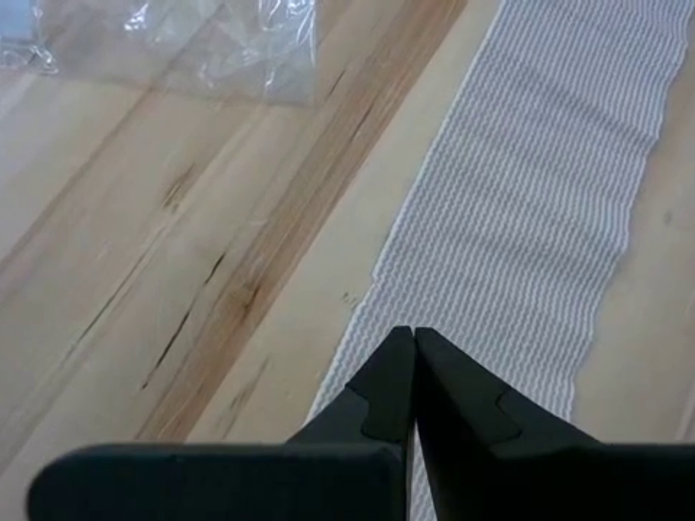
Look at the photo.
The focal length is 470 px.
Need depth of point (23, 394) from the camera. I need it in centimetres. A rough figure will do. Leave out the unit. 17
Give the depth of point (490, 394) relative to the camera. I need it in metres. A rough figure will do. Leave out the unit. 0.07
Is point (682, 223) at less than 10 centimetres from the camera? No.
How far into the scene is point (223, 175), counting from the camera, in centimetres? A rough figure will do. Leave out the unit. 20
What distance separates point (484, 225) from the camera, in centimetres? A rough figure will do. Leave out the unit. 21
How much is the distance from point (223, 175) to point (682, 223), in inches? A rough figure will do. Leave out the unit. 9
